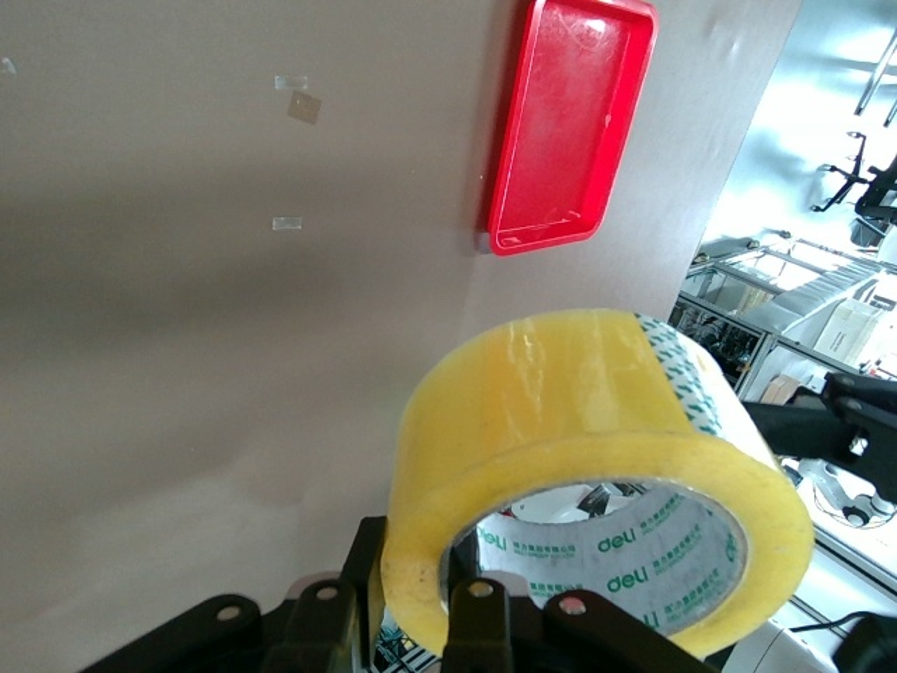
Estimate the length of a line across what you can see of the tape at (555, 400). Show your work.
True size ≈ 9.2 cm
Edges: (394, 478), (791, 486)
Apparent size = √((791 - 394)² + (486 - 478)²) = 397 px
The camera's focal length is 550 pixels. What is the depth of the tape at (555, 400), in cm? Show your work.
Depth = focal length × true size / apparent size = 550 × 9.2 / 397 = 12.7 cm
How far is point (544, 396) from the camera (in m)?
0.122
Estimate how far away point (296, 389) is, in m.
0.664
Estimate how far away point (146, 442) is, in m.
0.559
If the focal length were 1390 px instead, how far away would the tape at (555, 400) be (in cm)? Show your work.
Depth = focal length × true size / apparent size = 1390 × 9.2 / 397 = 32.2 cm
